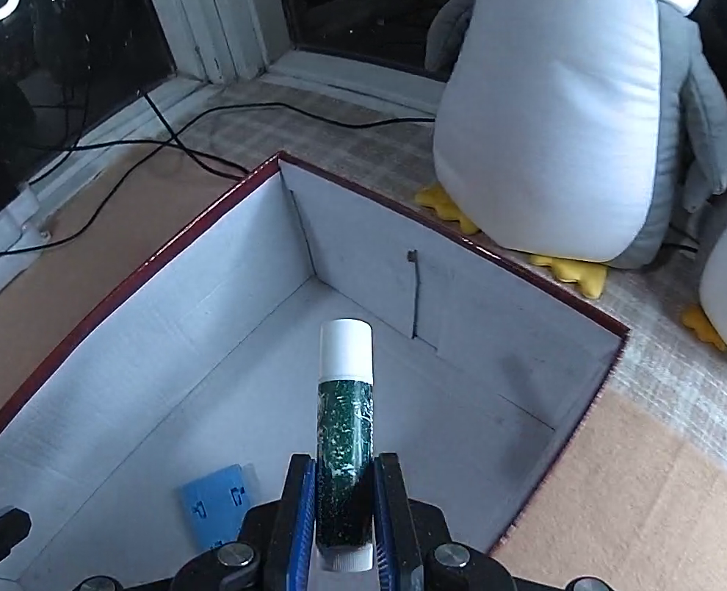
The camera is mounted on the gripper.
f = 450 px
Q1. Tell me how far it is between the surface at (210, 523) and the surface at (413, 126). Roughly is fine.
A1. In the real scene, the surface at (210, 523) and the surface at (413, 126) are separated by 38cm, point to point.

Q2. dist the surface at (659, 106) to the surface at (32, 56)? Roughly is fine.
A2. The actual distance between the surface at (659, 106) and the surface at (32, 56) is close to 57cm.

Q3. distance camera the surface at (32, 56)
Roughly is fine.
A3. In camera coordinates, the surface at (32, 56) has a depth of 35cm.

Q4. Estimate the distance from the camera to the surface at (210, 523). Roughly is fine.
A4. Relative to the camera, the surface at (210, 523) sits at a depth of 21cm.

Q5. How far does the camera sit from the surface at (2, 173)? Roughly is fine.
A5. From the lens, the surface at (2, 173) is about 33cm away.

